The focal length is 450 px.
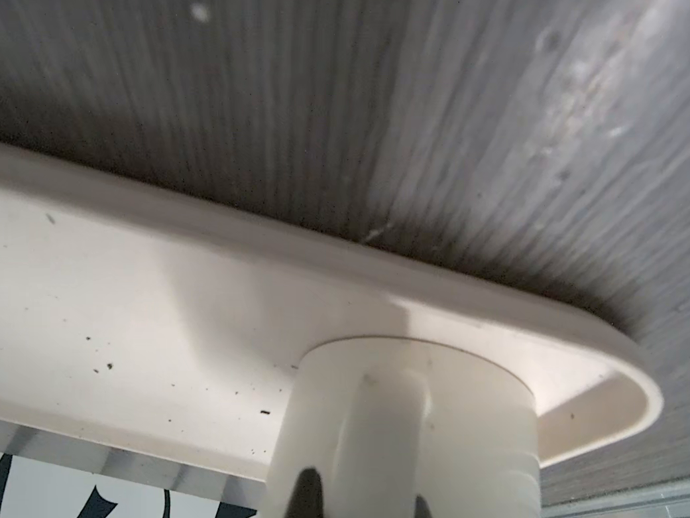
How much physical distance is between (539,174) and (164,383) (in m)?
0.188

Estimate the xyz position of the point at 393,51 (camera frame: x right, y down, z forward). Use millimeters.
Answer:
(7, -27, 63)

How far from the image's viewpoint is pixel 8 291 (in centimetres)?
15.8

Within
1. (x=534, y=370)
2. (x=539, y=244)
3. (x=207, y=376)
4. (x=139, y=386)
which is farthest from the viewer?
(x=139, y=386)

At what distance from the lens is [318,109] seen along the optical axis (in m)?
0.073

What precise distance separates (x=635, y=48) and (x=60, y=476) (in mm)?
874

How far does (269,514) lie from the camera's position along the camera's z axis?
0.103m

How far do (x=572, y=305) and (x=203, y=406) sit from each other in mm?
188

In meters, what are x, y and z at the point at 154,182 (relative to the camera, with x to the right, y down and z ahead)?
(-0.039, -0.015, 0.098)

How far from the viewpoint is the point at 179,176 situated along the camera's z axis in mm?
94

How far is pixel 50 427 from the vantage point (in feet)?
1.030

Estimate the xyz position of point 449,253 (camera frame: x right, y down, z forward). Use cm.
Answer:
(2.3, -0.1, 9.4)

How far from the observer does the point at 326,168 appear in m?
0.083

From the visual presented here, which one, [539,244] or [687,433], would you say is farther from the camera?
[687,433]

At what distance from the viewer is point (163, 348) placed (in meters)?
0.171

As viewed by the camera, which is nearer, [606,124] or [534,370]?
[606,124]

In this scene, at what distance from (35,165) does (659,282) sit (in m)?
0.124

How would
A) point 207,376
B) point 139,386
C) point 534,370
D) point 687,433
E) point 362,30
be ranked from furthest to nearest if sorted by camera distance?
1. point 139,386
2. point 207,376
3. point 687,433
4. point 534,370
5. point 362,30

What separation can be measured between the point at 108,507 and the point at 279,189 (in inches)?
30.96

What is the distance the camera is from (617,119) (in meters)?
0.061

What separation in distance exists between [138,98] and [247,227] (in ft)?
0.090

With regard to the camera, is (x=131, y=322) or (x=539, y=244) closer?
(x=539, y=244)

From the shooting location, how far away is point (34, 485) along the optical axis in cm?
70.4
